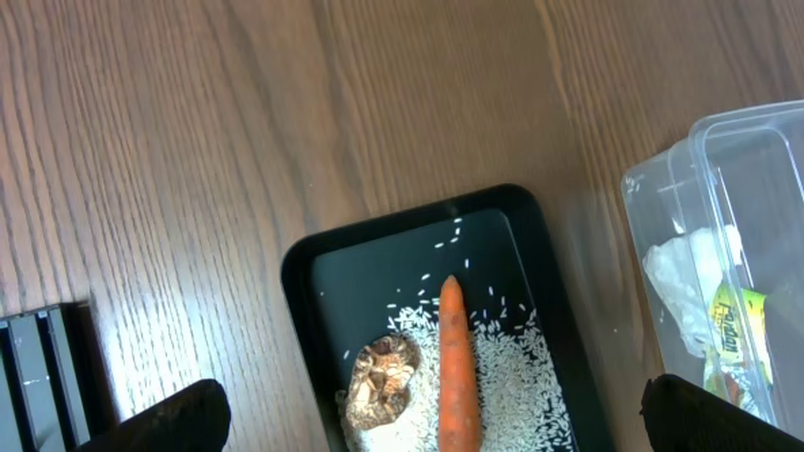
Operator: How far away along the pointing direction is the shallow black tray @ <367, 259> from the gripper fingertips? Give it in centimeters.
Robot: That'd be 21.7 cm.
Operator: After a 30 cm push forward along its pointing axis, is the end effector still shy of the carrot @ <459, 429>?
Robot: No.
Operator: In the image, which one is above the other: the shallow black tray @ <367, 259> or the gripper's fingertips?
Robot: In the image, the shallow black tray @ <367, 259> is above the gripper's fingertips.
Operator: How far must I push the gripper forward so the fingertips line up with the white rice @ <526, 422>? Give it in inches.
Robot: Approx. 6.8 in.
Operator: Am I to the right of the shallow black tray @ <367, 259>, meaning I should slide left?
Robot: Yes.
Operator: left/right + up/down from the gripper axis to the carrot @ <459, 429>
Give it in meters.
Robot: Move the gripper 0.016 m right and 0.173 m down.
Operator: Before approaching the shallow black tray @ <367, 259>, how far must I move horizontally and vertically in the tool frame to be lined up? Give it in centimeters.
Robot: Shift 5.1 cm left and 8.1 cm down.
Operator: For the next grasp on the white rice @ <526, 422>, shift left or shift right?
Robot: That's right.
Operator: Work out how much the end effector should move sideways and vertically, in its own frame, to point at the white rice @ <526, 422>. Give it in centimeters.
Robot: Move 6.9 cm right and 20.0 cm down.
